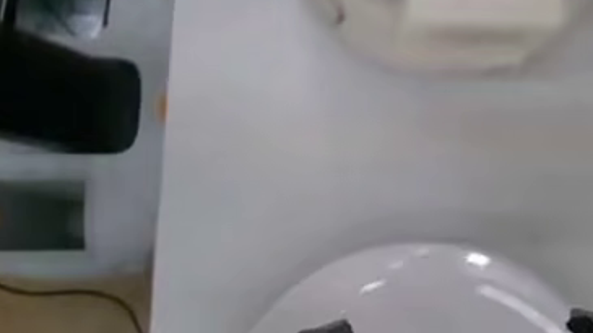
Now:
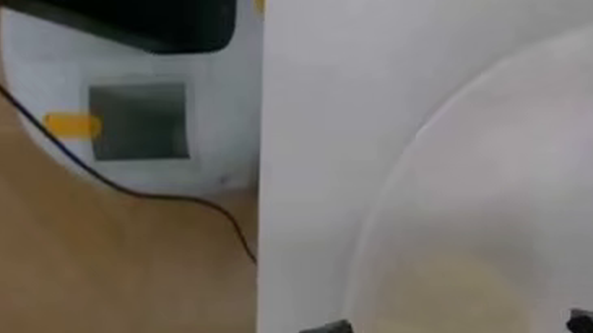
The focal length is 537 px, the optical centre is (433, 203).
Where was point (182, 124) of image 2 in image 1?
[80, 217]
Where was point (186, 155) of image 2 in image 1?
[81, 246]
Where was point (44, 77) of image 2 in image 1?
out of view
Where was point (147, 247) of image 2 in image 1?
[33, 326]
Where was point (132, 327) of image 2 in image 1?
out of view
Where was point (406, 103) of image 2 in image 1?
[258, 281]
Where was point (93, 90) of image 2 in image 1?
out of view
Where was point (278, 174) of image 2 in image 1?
[161, 332]
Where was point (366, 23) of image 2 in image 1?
[231, 222]
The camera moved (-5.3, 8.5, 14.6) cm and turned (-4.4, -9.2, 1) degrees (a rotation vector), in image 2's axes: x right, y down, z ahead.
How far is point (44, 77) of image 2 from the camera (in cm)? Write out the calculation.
Match in image 1: out of view, so can't triangulate
Depth: about 84.5 cm
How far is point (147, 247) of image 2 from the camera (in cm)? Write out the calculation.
Match in image 1: (33, 326)
Lens distortion: too large to triangulate
Depth: about 105.5 cm
